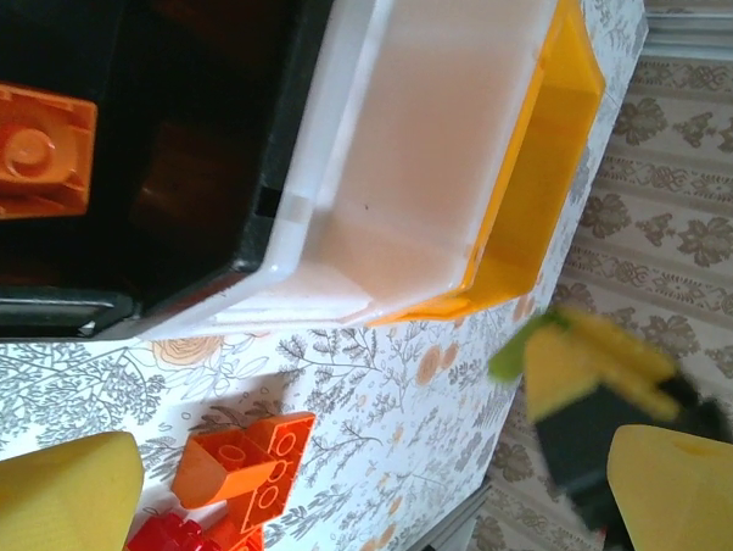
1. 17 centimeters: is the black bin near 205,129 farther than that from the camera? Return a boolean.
false
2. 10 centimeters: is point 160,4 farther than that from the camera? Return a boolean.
true
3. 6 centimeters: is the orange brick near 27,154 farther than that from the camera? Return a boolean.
true
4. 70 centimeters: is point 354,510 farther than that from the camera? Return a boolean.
false
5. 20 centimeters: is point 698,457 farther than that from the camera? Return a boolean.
false
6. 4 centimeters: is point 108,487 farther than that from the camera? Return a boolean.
true
